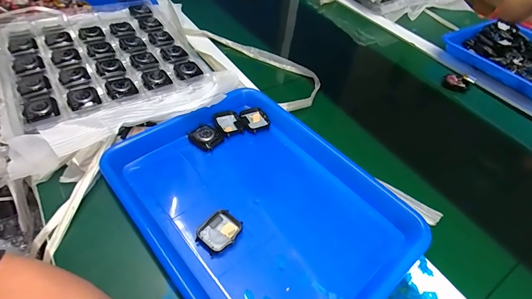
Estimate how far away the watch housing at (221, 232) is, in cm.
34.7
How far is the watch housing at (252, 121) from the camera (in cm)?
47.7
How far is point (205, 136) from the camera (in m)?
0.44
